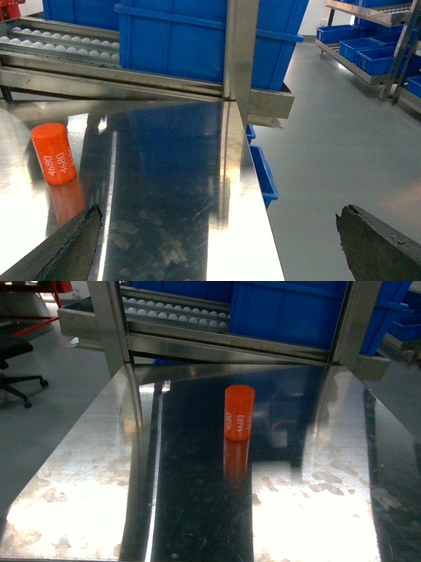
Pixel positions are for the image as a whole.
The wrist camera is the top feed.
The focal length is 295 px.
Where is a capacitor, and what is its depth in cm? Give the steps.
Pixel: (54, 152)
Endpoints: (47, 122), (60, 184)
Size in the image = √((60 - 47)² + (184 - 122)²) = 63 px
True size ≈ 9.3 cm
Distance = focal length × true size / size in the image = 295 × 9.3 / 63 = 43.5 cm
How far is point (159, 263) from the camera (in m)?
0.325
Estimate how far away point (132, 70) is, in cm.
77.4
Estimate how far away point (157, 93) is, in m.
0.750
